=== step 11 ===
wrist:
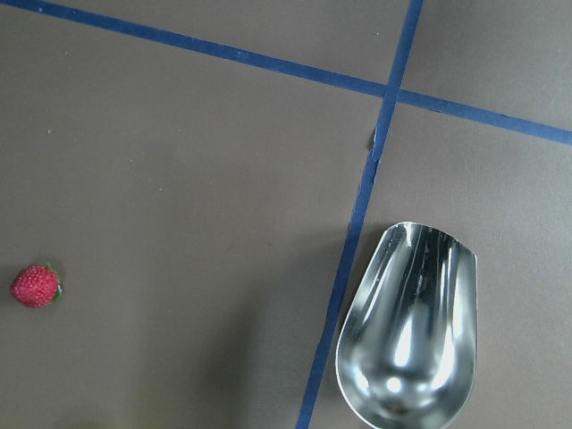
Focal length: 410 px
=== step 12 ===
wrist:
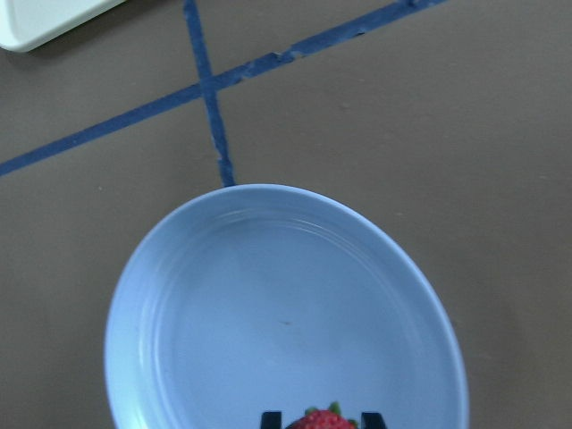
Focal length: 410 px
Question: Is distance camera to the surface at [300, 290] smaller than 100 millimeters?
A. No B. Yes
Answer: A

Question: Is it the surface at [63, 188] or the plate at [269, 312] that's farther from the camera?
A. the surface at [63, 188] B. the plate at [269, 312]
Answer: A

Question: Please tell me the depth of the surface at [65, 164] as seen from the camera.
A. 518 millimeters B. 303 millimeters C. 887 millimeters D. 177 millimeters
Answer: B

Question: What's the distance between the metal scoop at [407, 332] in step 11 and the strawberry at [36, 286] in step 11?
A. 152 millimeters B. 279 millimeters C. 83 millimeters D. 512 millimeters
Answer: B

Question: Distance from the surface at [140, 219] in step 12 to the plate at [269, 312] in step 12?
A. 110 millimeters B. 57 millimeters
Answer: A

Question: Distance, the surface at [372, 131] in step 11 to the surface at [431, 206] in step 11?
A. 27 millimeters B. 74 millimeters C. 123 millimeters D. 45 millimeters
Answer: B

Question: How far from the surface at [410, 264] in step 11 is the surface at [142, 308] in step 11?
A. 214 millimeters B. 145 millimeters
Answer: A

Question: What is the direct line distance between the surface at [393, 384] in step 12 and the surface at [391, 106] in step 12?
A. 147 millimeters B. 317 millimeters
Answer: A

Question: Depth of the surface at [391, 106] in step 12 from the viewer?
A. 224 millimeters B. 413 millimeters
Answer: A

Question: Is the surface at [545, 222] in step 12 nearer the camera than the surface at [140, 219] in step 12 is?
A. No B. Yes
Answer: B

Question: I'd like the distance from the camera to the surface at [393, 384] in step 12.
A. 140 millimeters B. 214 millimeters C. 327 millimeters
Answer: B

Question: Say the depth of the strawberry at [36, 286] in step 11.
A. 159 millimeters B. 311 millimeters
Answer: B

